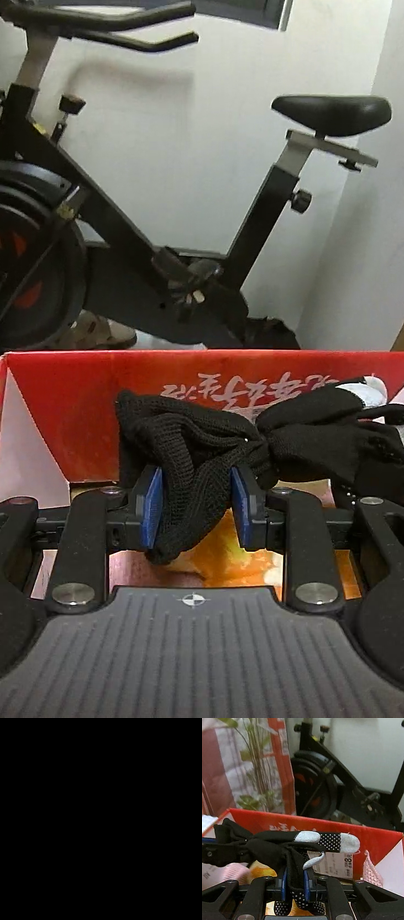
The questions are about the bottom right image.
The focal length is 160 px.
farthest of pixel (298, 842) and the red box seen at (381, 840): The red box seen at (381, 840).
pixel (366, 825) camera range: 94.3 cm.
pixel (245, 785) observed depth: 71.5 cm.
farther from viewpoint pixel (261, 754) vs pixel (359, 730): Pixel (359, 730).
pixel (210, 867) camera depth: 24.4 cm.
